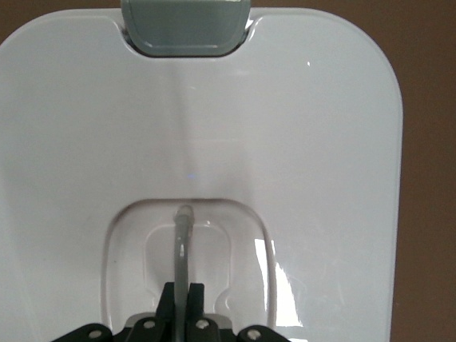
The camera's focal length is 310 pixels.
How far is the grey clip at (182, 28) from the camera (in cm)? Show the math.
Physical span ~ 5.6 cm
Edge pixels: (126, 28), (244, 28)
Apparent span = 244 - 126 = 118 px
Depth = focal length * physical span / apparent span = 310 * 5.6 / 118 = 14.7 cm
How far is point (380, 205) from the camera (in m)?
0.16
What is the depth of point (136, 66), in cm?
15.3
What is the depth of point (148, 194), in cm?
16.2
